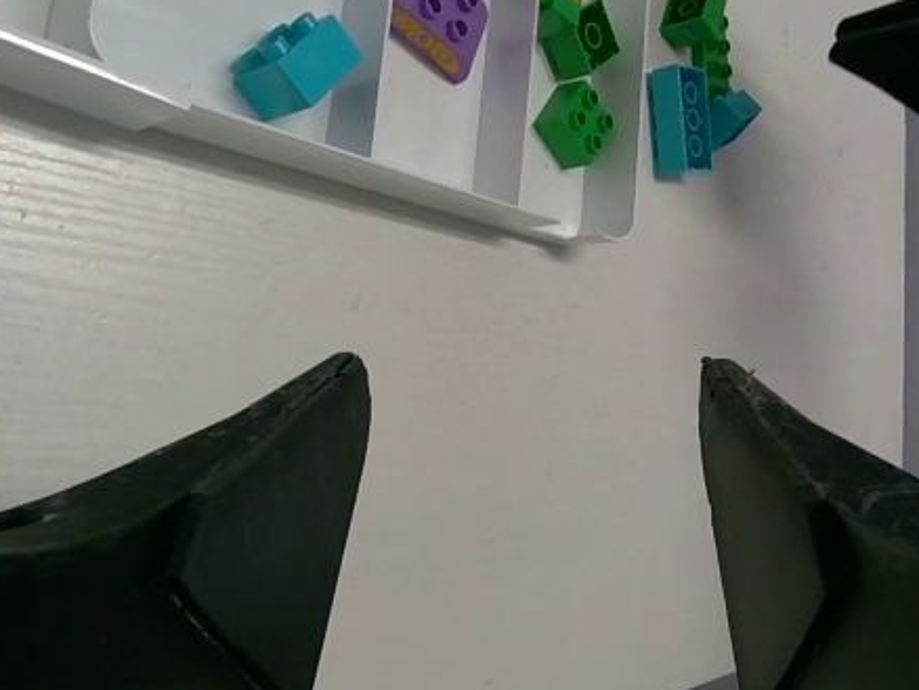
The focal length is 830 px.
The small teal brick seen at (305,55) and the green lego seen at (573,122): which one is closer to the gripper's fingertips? small teal brick
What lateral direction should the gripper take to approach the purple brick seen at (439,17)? left
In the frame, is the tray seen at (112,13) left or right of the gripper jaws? left
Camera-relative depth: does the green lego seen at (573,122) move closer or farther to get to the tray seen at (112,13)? closer
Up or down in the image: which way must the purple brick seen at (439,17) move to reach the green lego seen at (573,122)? down
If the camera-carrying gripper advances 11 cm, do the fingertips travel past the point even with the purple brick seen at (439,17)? No
